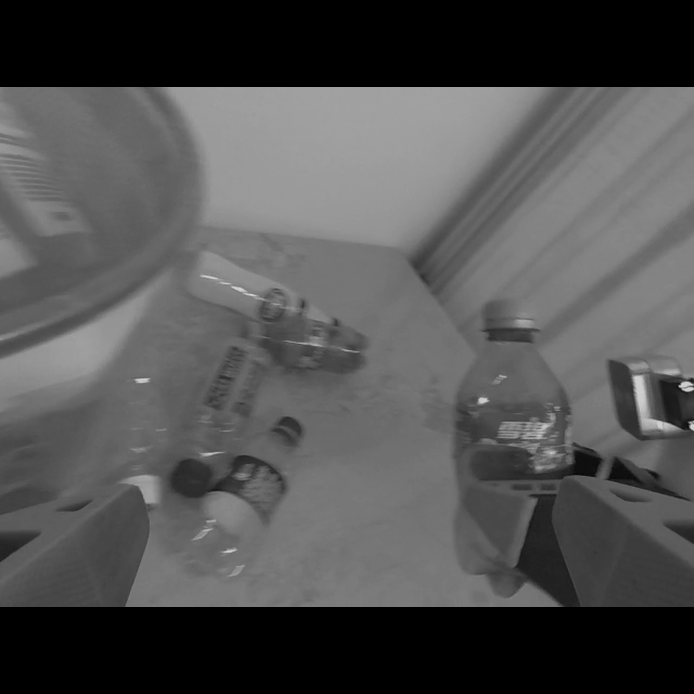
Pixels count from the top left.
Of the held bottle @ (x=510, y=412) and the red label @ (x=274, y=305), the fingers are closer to the held bottle.
